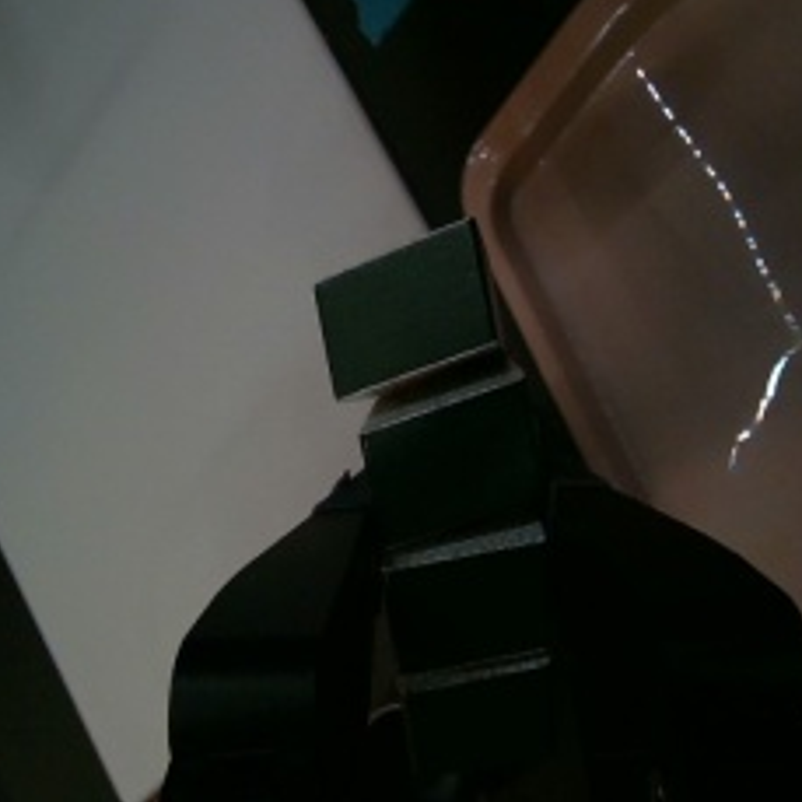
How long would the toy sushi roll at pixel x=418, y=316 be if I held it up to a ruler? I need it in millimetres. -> approx. 35 mm
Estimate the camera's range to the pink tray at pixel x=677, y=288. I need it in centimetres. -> approx. 20 cm
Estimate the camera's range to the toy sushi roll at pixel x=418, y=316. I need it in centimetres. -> approx. 11 cm
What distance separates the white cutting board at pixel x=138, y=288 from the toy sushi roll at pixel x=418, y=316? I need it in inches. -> approx. 9 in
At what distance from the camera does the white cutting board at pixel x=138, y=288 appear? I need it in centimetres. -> approx. 27 cm
